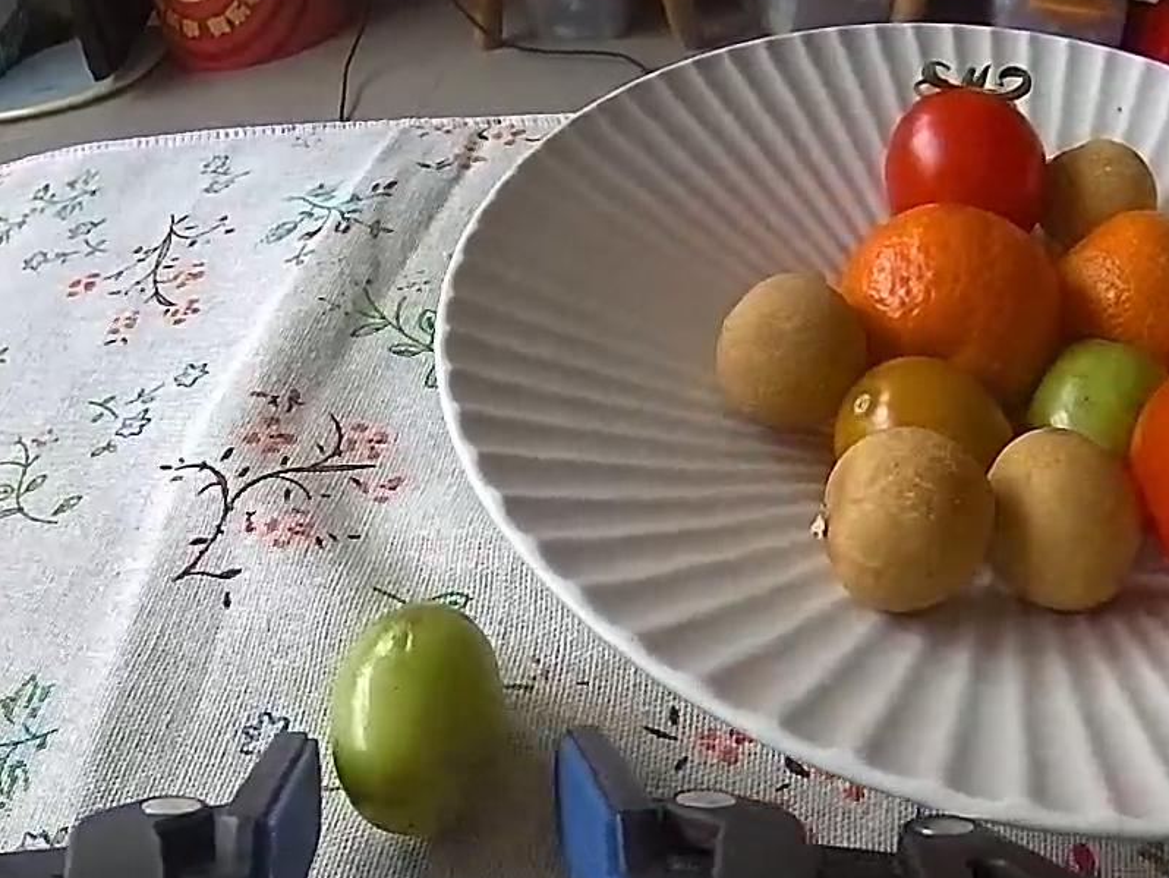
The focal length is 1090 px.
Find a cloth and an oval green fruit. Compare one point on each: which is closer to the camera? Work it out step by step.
Cloth: pixel (65, 529), depth ≈ 22.6 cm
Oval green fruit: pixel (415, 695), depth ≈ 15.4 cm
Comparison: 15.4 < 22.6
Answer: oval green fruit
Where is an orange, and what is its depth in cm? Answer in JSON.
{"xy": [952, 285], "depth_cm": 16.4}
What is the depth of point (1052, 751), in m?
0.112
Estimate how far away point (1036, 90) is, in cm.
21.6
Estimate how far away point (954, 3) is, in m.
0.970
